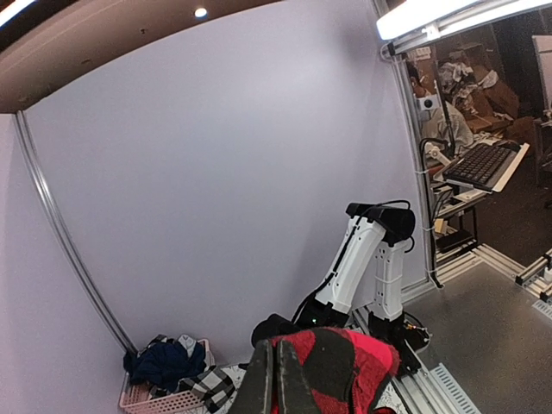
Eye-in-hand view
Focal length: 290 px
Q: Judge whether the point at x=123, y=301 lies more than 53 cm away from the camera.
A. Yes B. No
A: A.
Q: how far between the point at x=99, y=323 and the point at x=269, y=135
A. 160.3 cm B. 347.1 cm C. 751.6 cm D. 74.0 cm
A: D.
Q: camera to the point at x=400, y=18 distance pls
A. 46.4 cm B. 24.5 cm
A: A.
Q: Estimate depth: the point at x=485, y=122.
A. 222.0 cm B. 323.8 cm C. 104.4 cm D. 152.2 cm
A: B.
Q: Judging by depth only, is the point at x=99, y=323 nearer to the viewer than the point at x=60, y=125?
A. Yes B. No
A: B.
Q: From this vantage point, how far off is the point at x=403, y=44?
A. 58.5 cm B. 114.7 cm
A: A.
